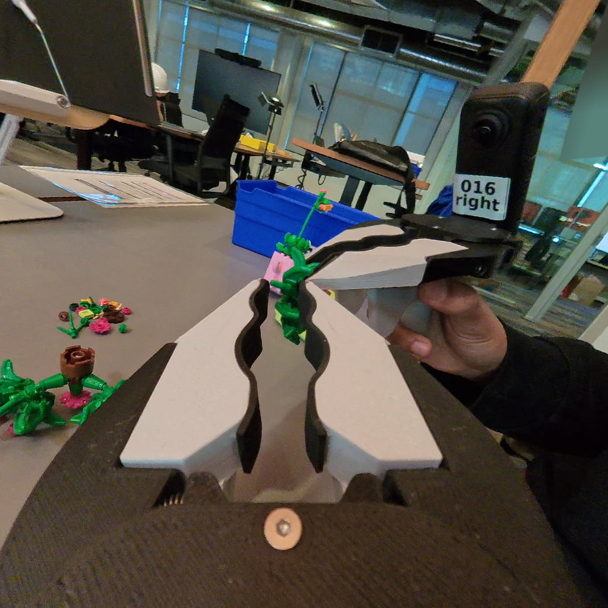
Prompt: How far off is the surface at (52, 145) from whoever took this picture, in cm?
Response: 382.1 cm

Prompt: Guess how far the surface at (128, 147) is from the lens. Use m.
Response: 2.457 m

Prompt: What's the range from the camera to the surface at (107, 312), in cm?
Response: 26.5 cm

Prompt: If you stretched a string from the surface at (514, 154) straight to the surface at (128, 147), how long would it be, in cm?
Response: 295.1 cm

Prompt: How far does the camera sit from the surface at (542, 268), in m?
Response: 4.977 m

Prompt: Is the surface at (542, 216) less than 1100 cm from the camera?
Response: yes

